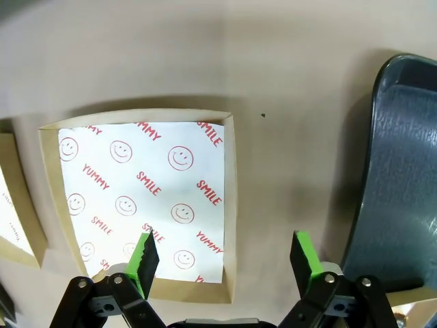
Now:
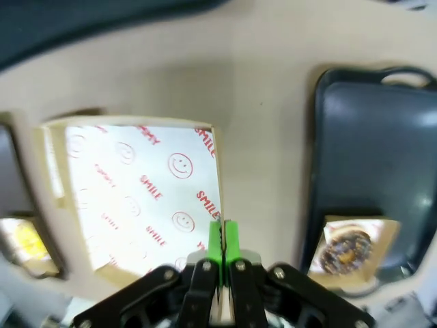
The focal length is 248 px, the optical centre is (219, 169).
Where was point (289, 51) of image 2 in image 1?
[321, 17]
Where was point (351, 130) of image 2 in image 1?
[414, 168]
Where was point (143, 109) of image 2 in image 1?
[60, 119]
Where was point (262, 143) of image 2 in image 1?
[262, 188]
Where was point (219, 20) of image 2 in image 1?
out of view
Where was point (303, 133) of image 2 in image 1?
[338, 173]
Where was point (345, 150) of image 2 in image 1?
[400, 202]
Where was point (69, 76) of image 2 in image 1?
out of view
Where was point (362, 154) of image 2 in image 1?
[422, 206]
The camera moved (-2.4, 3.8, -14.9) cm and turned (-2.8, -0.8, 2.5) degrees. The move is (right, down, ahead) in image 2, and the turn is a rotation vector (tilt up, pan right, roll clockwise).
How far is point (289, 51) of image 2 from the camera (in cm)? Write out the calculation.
Match in image 1: (321, 17)
Lens distortion: too large to triangulate
Depth by eye ≈ 27.0 cm
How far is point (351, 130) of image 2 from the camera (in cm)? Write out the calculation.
Match in image 1: (414, 168)
Lens distortion: too large to triangulate
Depth by eye ≈ 29.6 cm
